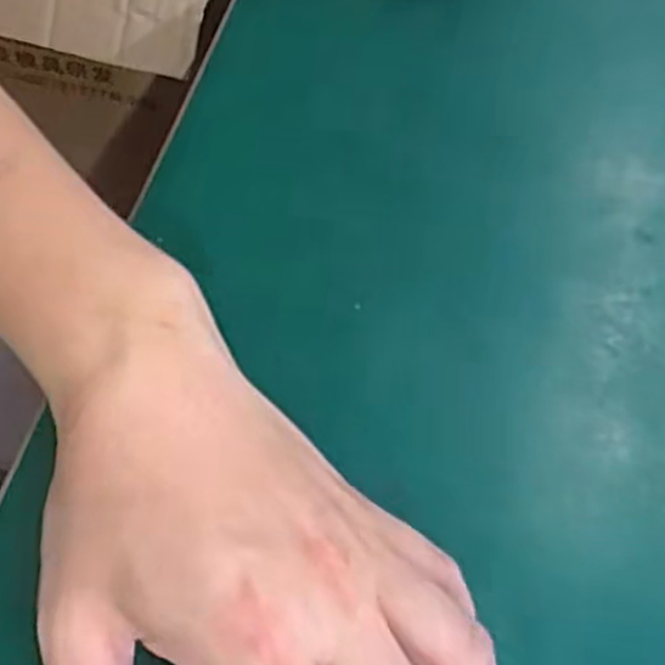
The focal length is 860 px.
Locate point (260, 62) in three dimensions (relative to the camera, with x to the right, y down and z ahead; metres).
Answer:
(-0.033, -0.128, 0.394)

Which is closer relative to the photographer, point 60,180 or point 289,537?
point 289,537

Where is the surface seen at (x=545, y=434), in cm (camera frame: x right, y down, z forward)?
(7.5, 3.4, 33.5)

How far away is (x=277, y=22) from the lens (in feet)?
1.325

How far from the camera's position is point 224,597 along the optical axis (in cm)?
22.8

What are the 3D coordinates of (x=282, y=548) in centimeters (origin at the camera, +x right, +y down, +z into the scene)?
(-1.4, 5.5, 24.0)

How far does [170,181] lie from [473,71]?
0.146 meters

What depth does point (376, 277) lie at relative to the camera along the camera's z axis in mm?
352

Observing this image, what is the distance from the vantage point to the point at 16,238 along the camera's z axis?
0.255 m

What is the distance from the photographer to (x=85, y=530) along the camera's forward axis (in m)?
0.238

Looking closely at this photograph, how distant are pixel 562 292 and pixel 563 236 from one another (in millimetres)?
25

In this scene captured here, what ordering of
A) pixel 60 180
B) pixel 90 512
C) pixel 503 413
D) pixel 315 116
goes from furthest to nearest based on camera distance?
pixel 315 116 → pixel 503 413 → pixel 60 180 → pixel 90 512

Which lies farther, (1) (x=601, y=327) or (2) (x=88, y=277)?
(1) (x=601, y=327)

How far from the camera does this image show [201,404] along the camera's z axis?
0.828 ft

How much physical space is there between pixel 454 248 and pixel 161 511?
176mm

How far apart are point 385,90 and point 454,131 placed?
0.118 feet

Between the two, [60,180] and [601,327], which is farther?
[601,327]

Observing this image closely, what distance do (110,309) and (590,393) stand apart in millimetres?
183

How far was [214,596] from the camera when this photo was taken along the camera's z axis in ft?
0.747

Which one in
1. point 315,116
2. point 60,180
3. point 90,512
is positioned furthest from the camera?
point 315,116

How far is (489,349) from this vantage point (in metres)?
0.344

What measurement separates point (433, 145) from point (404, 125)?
0.016 metres

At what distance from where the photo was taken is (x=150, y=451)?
23.9 cm
